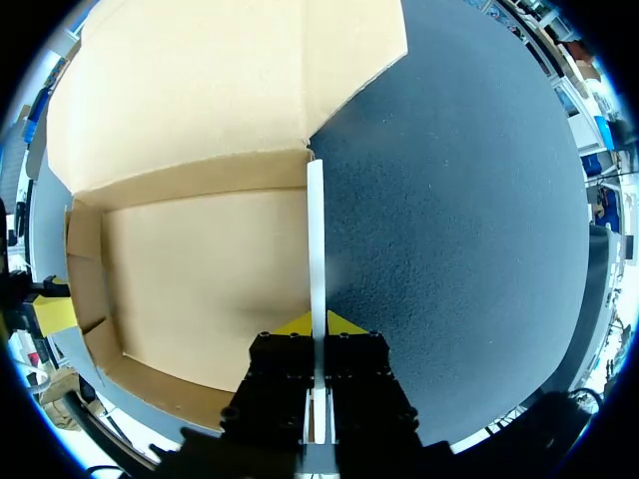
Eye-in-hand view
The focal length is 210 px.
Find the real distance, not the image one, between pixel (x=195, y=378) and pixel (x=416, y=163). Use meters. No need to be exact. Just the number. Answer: 0.20
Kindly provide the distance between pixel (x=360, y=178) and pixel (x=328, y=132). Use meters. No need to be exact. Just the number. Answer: 0.03
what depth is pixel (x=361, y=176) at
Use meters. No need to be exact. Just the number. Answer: 0.11
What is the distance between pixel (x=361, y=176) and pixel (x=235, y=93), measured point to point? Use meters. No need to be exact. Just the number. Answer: 0.10
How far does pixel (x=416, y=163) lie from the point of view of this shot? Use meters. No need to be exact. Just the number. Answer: 0.11
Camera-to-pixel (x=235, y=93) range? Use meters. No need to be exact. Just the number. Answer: 0.10
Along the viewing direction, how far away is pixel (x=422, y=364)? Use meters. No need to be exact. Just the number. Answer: 0.11
